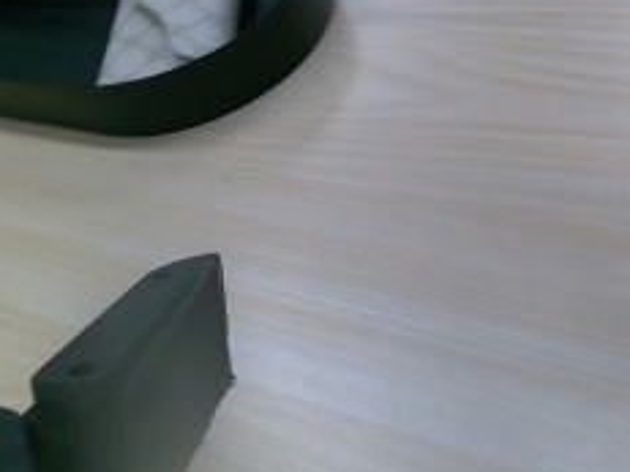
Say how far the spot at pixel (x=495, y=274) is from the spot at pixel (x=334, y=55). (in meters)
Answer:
0.136 meters
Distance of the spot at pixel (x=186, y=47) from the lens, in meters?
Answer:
0.259 meters
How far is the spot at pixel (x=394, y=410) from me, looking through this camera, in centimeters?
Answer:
16.7 centimeters
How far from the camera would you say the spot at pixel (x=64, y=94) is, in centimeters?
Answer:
26.5 centimeters
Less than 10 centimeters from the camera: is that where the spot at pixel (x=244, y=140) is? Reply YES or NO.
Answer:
NO
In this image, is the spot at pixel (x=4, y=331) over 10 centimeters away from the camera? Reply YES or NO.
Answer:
YES
